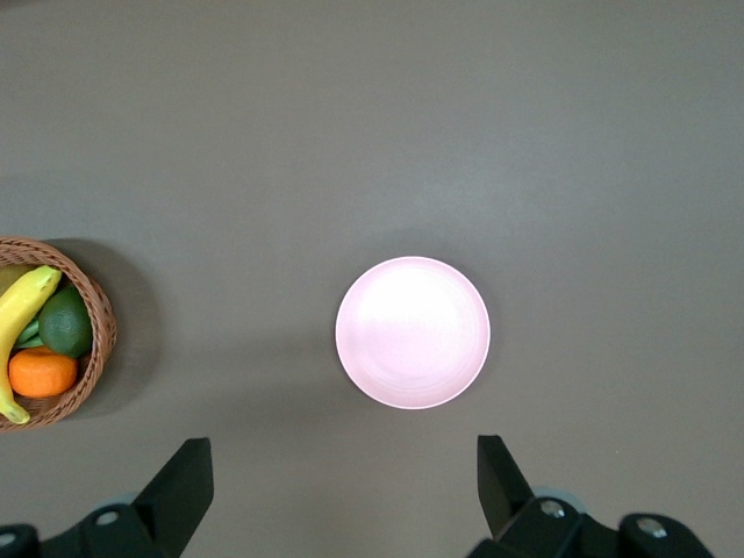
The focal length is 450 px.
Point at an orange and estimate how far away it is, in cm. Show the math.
Location: (40, 372)
Edges: (43, 347), (43, 396)
Apparent span = 396 − 347 = 49 px
Actual span ≈ 6.3 cm
Distance = focal length × actual span / apparent span = 450 × 6.3 / 49 = 57.9 cm
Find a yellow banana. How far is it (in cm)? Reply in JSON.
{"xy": [27, 295], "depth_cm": 53.3}
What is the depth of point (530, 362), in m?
0.59
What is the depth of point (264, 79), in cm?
58.8
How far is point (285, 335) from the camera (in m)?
0.60
